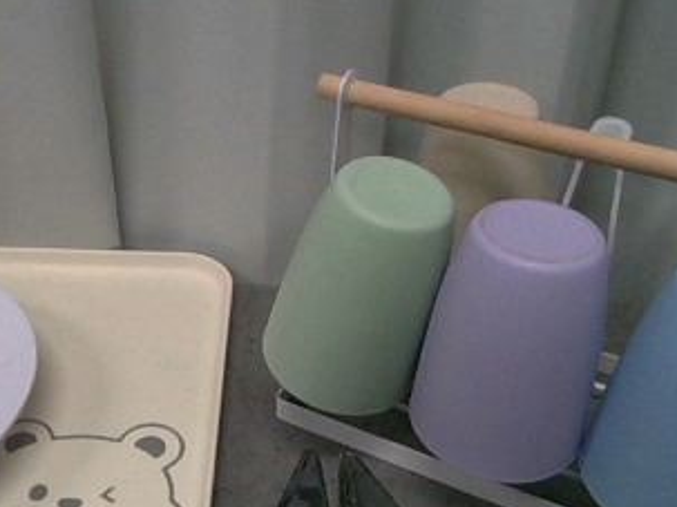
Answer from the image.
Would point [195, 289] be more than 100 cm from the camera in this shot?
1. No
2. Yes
1. No
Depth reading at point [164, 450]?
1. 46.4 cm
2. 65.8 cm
1. 46.4 cm
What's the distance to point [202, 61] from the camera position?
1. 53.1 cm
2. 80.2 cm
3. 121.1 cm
1. 53.1 cm
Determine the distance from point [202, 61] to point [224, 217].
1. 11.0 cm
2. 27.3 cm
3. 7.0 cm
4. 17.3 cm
1. 11.0 cm
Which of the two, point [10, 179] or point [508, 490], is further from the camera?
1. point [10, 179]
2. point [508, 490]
1. point [10, 179]
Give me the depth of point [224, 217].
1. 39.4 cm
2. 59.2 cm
2. 59.2 cm
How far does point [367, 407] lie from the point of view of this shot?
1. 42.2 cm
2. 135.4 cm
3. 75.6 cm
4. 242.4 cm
1. 42.2 cm
